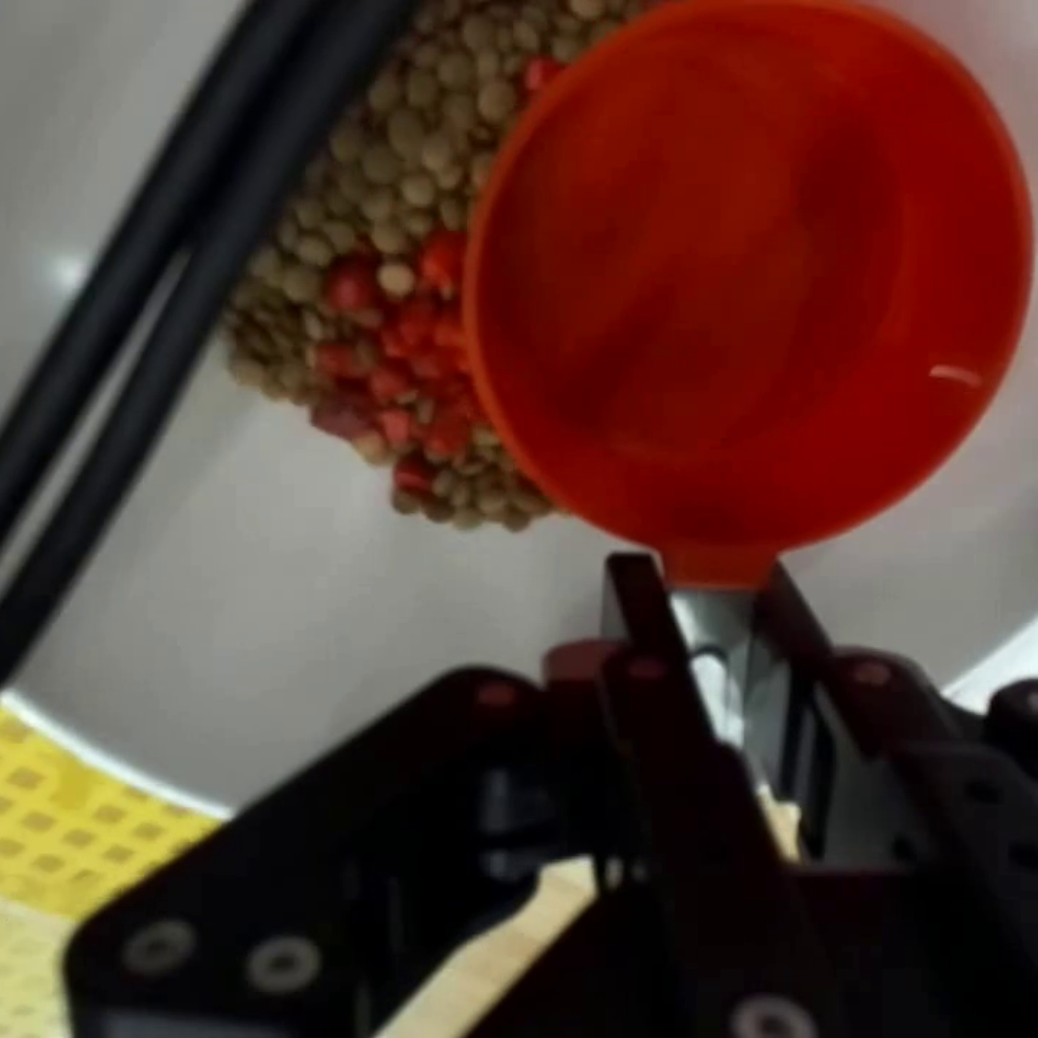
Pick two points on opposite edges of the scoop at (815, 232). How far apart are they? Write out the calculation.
Physical size ≈ 8.2 cm
Edges: (493, 422), (1000, 123)
Size in the image = √((1000 - 493)² + (422 - 123)²) = 589 px
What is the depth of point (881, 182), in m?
0.17
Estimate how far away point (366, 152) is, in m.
0.17
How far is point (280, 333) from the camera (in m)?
0.18
